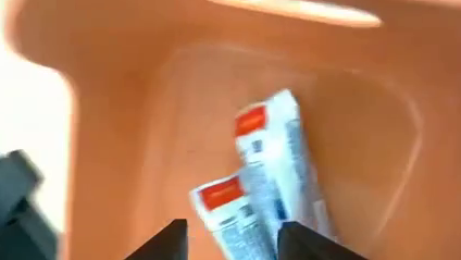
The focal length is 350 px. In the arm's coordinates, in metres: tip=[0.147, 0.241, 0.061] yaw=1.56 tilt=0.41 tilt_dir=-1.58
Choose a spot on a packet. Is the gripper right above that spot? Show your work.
Packet: pixel (278, 172)
Spot straight below the gripper: (264, 185)
Offset right in the image ≈ 0.005 m
Offset up in the image ≈ 0.006 m
Image right, in the arm's axes = (cos(yaw), sin(yaw)) = (cos(1.56), sin(1.56)) = (0.011, 1.000)
Image up, in the arm's axes = (-sin(yaw), cos(yaw)) = (-1.000, 0.011)
Move = offset right × image right + offset up × image up = 0.005 × (0.011, 1.000) + 0.006 × (-1.000, 0.011) = (-0.006, 0.005) m
Target = tip + move = (0.147, 0.241) + (-0.006, 0.005) = (0.141, 0.246) m
Distance to move = √((-0.006)² + 0.005²) = 0.008 m
Lined up (within 0.02 m)? 0.008 < 0.02, so yes
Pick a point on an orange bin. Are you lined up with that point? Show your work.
Orange bin: pixel (416, 84)
Spot straight below the gripper: (264, 185)
Offset right in the image ≈ 0.049 m
Offset up in the image ≈ 0.042 m
Image right, in the arm's axes = (cos(yaw), sin(yaw)) = (cos(1.56), sin(1.56)) = (0.011, 1.000)
Image up, in the arm's axes = (-sin(yaw), cos(yaw)) = (-1.000, 0.011)
Move = offset right × image right + offset up × image up = 0.049 × (0.011, 1.000) + 0.042 × (-1.000, 0.011) = (-0.041, 0.049) m
Target = tip + move = (0.147, 0.241) + (-0.041, 0.049) = (0.106, 0.290) m
Distance to move = √((-0.041)² + 0.049²) = 0.064 m
Lined up (within 0.02 m)? 0.064 ≥ 0.02, so no
